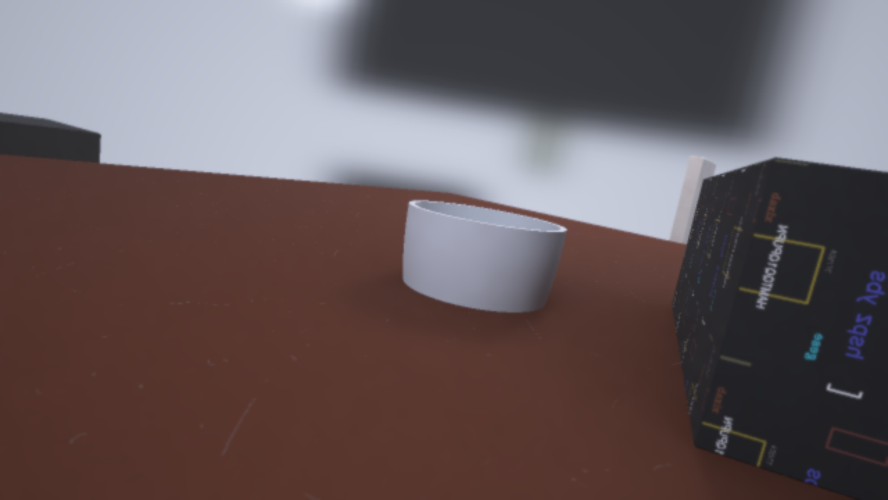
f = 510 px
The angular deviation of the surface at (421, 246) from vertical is 3 degrees.
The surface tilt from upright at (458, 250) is 2 degrees.
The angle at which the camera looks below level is 10 degrees.
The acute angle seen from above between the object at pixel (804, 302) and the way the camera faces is 21 degrees.
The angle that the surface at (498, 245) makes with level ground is 89 degrees.
